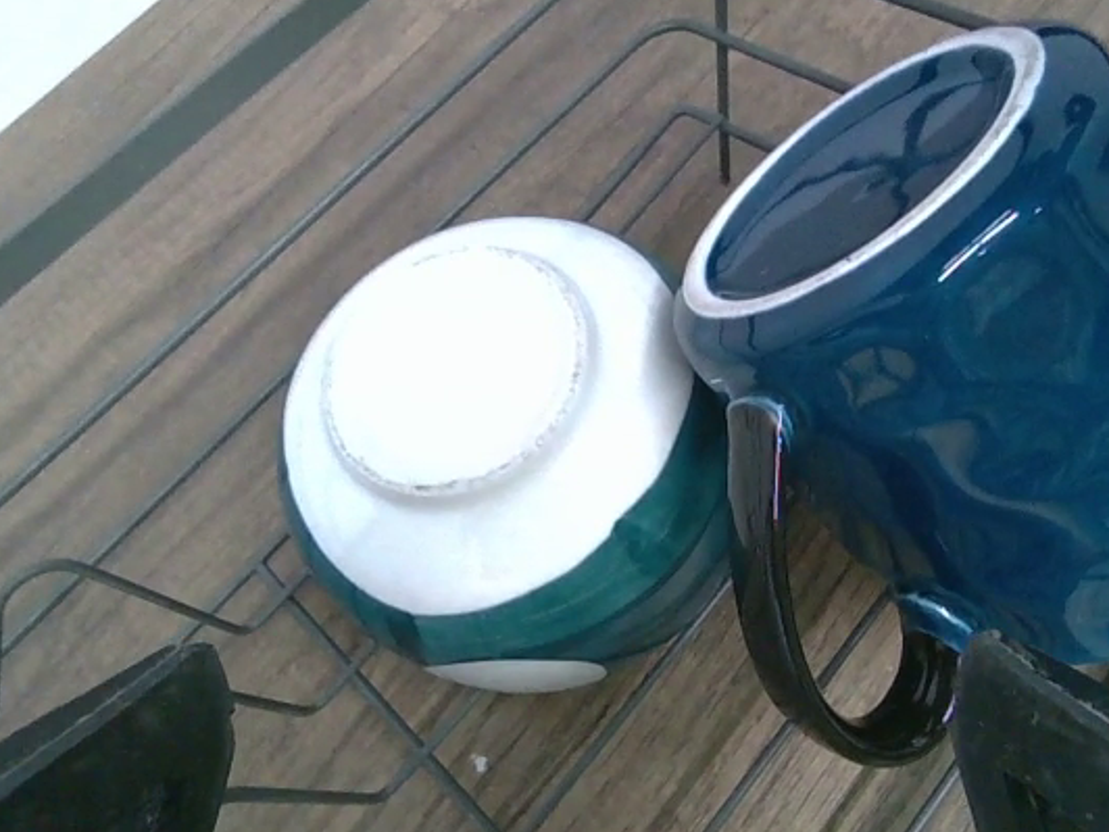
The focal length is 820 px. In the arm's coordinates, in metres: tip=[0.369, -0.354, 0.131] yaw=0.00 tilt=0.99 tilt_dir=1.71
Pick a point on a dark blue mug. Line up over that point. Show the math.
Dark blue mug: at (959, 311)
Spot straight below the gripper: (696, 787)
Gap right in the image ≈ 0.052 m
Gap up in the image ≈ 0.047 m
Image right, in the arm's axes = (cos(yaw), sin(yaw)) = (cos(0.00), sin(0.00)) = (1.000, 0.000)
Image up, in the arm's axes = (-sin(yaw), cos(yaw)) = (0.000, 1.000)
Move = gap right × image right + gap up × image up = 0.052 × (1.000, 0.000) + 0.047 × (0.000, 1.000) = (0.052, 0.047) m
Target = tip + move = (0.369, -0.354) + (0.052, 0.047) = (0.421, -0.307) m
Distance to move = √(0.052² + 0.047²) = 0.070 m
Lined up already (within 0.02 m)? 0.070 ≥ 0.02, so no
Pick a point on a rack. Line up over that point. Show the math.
Rack: at (713, 124)
Spot straight below the gripper: (696, 787)
Gap right in the image ≈ 0.024 m
Gap up in the image ≈ 0.211 m
Image right, in the arm's axes = (cos(yaw), sin(yaw)) = (cos(0.00), sin(0.00)) = (1.000, 0.000)
Image up, in the arm's axes = (-sin(yaw), cos(yaw)) = (0.000, 1.000)
Move = gap right × image right + gap up × image up = 0.024 × (1.000, 0.000) + 0.211 × (0.000, 1.000) = (0.024, 0.211) m
Target = tip + move = (0.369, -0.354) + (0.024, 0.211) = (0.393, -0.143) m
Distance to move = √(0.024² + 0.211²) = 0.212 m
Lined up already (within 0.02 m)? 0.212 ≥ 0.02, so no
